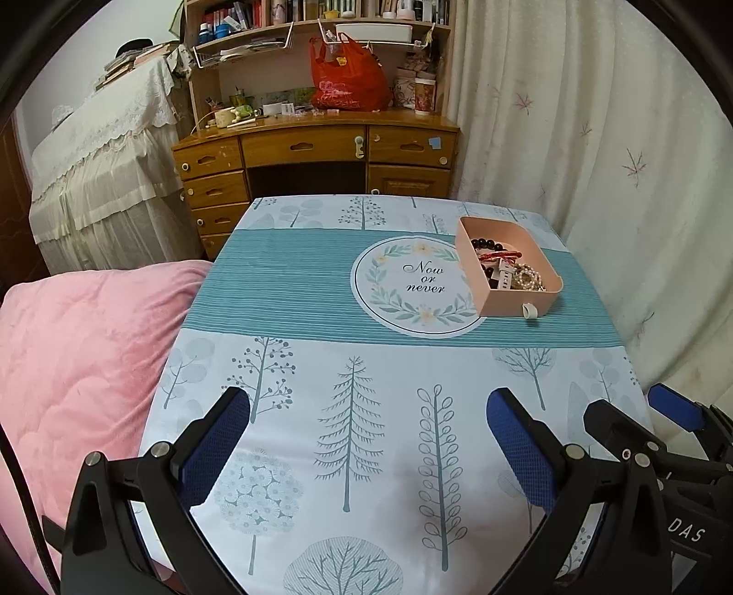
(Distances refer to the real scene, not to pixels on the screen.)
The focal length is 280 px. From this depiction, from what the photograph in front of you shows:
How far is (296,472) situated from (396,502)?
9.5 centimetres

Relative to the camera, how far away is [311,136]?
89.1 cm

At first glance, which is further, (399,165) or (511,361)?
(399,165)

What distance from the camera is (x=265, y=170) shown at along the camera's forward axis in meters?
1.060

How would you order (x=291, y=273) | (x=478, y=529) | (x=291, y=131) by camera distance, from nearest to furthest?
(x=478, y=529) < (x=291, y=273) < (x=291, y=131)

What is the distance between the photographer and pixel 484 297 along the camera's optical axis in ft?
1.078

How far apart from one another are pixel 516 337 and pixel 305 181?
1.057 metres

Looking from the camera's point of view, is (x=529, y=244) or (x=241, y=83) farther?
(x=241, y=83)

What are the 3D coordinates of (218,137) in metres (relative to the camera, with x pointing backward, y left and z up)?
(-0.848, 0.577, 0.686)

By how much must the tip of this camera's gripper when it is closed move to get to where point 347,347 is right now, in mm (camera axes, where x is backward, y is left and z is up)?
(-185, 20, -6)

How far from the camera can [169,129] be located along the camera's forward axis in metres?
0.865

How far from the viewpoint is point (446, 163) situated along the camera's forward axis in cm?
96.3

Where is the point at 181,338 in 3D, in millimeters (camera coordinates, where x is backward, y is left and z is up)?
(-316, 244, -37)

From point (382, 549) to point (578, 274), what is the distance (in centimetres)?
52.5

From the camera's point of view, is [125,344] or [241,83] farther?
[241,83]

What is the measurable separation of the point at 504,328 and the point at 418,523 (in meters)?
0.253

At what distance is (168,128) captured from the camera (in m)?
0.857

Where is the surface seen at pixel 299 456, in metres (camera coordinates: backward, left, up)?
(-0.233, 0.061, -0.136)

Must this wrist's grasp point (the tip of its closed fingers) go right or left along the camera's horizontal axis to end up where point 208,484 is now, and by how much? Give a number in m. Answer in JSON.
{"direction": "left", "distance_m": 0.051}

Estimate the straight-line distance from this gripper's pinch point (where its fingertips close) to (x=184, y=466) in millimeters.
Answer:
88

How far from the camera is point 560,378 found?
0.922ft

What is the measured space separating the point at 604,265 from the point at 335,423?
0.505 metres

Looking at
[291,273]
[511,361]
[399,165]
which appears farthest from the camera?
[399,165]

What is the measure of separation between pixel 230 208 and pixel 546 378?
1283mm

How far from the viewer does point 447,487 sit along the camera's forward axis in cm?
21.3

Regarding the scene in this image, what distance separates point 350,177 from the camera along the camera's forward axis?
3.483 feet

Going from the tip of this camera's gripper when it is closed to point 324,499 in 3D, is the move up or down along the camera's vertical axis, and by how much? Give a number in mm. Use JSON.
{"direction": "down", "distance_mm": 133}
